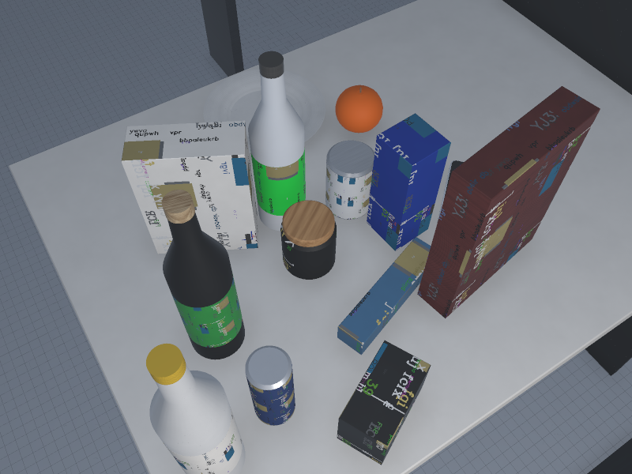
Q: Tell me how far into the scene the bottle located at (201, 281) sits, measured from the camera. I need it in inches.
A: 25.9 in
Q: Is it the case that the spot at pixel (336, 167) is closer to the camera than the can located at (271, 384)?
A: no
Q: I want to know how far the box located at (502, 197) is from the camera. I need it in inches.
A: 25.7 in
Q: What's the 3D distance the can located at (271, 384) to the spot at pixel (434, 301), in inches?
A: 11.7 in
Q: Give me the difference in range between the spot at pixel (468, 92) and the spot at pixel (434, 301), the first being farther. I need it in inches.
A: 10.9 in
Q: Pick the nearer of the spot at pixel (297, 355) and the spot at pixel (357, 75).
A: the spot at pixel (297, 355)
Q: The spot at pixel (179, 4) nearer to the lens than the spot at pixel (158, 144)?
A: no
